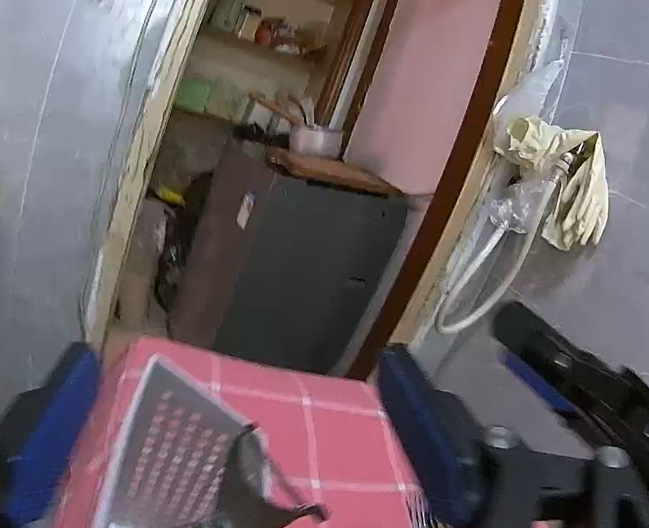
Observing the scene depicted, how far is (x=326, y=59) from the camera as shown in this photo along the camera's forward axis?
6.450 ft

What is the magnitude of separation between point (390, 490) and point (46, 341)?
0.693 metres

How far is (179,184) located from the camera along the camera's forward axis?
6.263 ft

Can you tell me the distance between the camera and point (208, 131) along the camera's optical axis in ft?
6.229

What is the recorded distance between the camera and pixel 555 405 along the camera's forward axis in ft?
0.494

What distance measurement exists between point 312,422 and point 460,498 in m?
0.398

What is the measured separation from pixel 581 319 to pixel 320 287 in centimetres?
78.9

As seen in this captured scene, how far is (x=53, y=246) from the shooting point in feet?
2.167

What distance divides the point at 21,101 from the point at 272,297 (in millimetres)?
896

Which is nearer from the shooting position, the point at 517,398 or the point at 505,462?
the point at 505,462

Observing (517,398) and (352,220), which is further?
(352,220)

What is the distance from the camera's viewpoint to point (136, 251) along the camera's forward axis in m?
1.580

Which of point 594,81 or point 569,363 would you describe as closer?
point 569,363

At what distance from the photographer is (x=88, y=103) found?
589 millimetres

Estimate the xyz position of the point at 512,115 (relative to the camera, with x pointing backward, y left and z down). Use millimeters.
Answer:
(-856, -421, -306)

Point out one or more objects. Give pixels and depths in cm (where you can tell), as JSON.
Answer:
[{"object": "pink checked cloth", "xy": [338, 421], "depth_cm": 47.6}, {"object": "metal holder", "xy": [174, 478], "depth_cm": 23.4}, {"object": "dark-handled utensil", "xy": [245, 506]}]

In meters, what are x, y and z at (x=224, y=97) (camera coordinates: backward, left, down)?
(-1.848, 0.434, -0.749)

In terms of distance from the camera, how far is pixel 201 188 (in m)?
1.717
